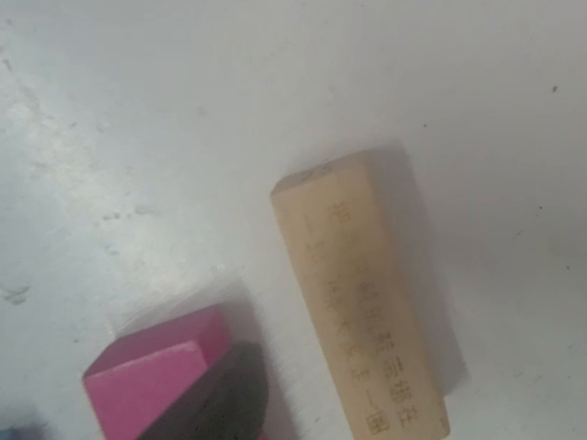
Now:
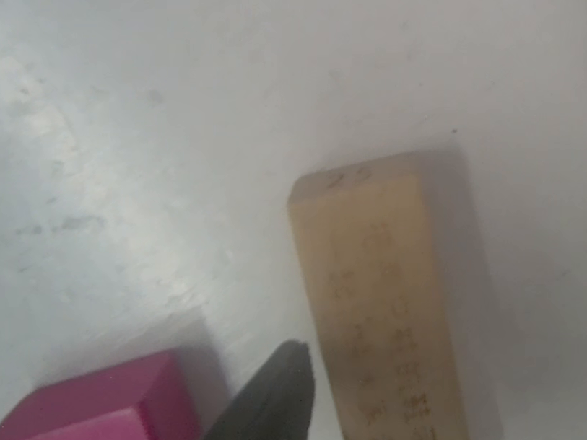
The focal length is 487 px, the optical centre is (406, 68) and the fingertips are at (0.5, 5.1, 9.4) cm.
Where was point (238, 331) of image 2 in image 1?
[267, 288]
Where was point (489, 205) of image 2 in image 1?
[427, 183]
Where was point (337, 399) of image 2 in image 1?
[322, 340]
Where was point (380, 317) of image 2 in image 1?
[347, 274]
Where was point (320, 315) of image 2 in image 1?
[302, 276]
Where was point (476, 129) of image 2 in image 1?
[436, 124]
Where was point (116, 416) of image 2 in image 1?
[182, 347]
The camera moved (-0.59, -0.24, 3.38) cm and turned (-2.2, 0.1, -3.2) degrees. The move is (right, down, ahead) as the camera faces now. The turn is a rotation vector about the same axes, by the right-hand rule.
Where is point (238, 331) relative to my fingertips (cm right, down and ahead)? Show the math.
Match in image 1: (267, 288)
Lens distortion: small
Corrected for the turn = (267, 288) rotated by (2.2, -0.1, 3.2) degrees = (257, 258)
Parallax in y = 258 − 331 = -73 px
Pixels from centre = 258 − 68 = 190 px
Depth = (focal length × move down − pixels from centre × move ahead) / parallax = (487 × (-0.24) − 190 × 3.38) / (-73) = (-116.88 − 642.2) / (-73) = -759.08 / (-73) = 10.4 cm
Right of the camera ≈ -3.6 cm
Down from the camera ≈ 5.3 cm
Offset = (right, down, depth) − fingertips = (-3.6, 5.3, 10.4) − (0.5, 5.1, 9.4) = (-4.1, 0.2, 1.0) cm
Is that point where the fingertips would close? maybe
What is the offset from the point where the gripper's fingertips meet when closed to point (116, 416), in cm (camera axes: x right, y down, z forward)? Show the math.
Match in image 1: (182, 347)
Lens distortion: small
Corrected for the turn = (182, 347) rotated by (2.2, -0.1, 3.2) degrees = (171, 310)
Parallax in y = 310 − 416 = -106 px
Pixels from centre = 310 − 68 = 242 px
Depth = (focal length × move down − pixels from centre × move ahead) / parallax = (487 × (-0.24) − 242 × 3.38) / (-106) = (-116.88 − 817.96) / (-106) = -934.84 / (-106) = 8.8 cm
Right of the camera ≈ -5.3 cm
Down from the camera ≈ 5.9 cm
Offset = (right, down, depth) − fingertips = (-5.3, 5.9, 8.8) − (0.5, 5.1, 9.4) = (-5.8, 0.8, -0.6) cm
Is that point where the fingertips would close? no
